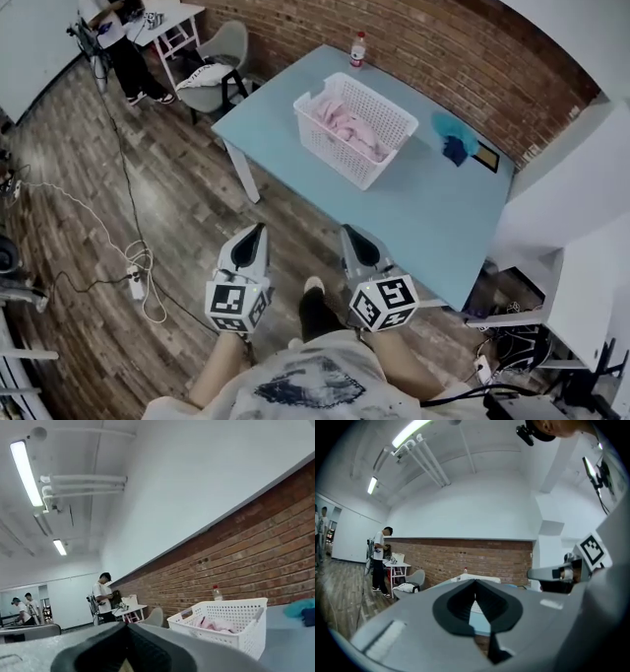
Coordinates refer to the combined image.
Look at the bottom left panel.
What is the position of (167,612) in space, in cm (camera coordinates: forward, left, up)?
(153.6, -17.8, -90.9)

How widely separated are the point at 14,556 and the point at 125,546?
4512 millimetres

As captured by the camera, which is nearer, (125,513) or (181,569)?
(181,569)

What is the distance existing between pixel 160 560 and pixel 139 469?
1251 mm

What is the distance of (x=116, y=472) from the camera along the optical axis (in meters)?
1.974

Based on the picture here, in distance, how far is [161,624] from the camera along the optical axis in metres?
1.221

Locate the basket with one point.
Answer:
(229, 621)

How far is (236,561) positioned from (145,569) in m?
1.389

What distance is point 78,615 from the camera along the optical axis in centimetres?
311.3

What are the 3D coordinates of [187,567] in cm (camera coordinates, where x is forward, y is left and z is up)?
(125.1, -31.4, -21.4)

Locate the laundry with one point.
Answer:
(209, 623)

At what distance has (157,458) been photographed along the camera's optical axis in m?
1.199

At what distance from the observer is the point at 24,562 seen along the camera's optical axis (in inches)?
102.94

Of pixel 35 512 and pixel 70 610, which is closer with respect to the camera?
pixel 35 512

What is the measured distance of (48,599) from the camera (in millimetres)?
2723

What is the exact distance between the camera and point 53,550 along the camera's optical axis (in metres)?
3.504

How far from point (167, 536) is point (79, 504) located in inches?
90.29

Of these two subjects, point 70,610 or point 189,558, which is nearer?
point 189,558

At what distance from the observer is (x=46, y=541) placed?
2889 millimetres
